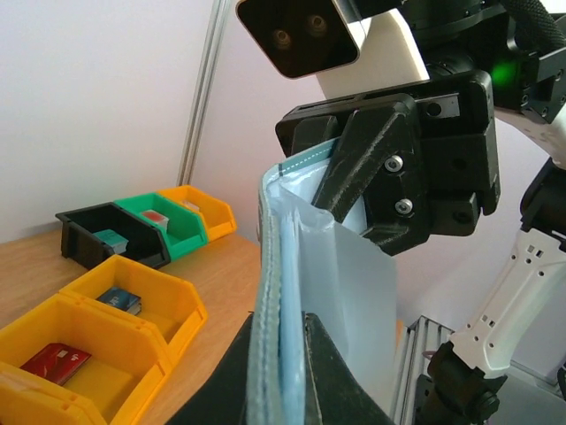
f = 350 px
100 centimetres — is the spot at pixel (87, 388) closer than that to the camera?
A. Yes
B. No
A

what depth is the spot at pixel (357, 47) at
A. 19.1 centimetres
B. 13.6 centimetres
B

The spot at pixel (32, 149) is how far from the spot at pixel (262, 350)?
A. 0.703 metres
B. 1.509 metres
A

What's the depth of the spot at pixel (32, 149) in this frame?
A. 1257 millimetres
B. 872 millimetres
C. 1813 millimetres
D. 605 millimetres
D

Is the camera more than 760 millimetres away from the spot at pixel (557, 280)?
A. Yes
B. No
B

